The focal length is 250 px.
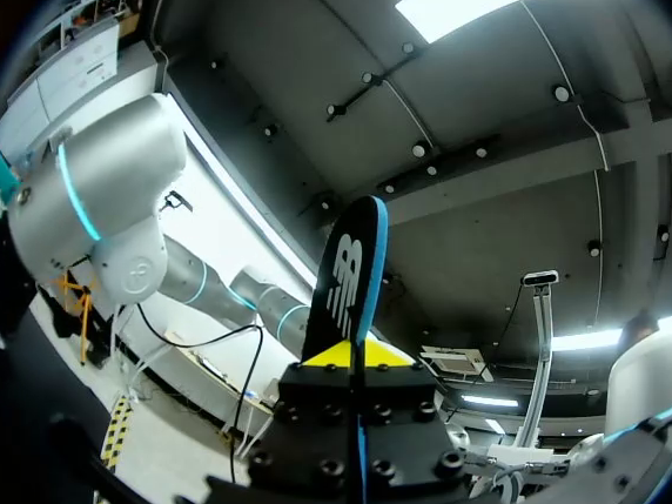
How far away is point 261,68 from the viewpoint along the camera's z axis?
2.339 m

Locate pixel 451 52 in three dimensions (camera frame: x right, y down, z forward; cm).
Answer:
(80.7, -147.9, 121.9)

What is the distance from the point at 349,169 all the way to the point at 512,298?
8.272 feet

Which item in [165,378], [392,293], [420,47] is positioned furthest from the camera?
[392,293]

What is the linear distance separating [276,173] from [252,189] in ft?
1.431

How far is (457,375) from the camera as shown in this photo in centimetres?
354.8

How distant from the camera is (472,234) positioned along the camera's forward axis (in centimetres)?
229.1

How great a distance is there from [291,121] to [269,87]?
22.34 inches

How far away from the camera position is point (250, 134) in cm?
293.0

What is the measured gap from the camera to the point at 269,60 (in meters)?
2.192

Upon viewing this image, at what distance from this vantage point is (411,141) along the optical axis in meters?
2.007

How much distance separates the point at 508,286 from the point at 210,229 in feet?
12.120

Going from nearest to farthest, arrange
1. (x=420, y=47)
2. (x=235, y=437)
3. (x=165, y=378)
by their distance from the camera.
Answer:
(x=420, y=47) < (x=165, y=378) < (x=235, y=437)

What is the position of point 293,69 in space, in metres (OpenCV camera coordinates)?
(-0.520, -1.981, 2.143)

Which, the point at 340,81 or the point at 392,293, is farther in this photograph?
the point at 392,293

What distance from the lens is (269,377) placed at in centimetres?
298.1

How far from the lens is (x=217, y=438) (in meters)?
2.038

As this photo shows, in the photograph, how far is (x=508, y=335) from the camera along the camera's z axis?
110.37 inches

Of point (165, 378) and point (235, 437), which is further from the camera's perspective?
point (235, 437)

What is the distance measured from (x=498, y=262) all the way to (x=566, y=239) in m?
0.850

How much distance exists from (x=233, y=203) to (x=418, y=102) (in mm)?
2566

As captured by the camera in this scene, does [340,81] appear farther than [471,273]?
No

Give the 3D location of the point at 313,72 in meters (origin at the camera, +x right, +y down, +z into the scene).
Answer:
(-0.281, -1.842, 2.049)
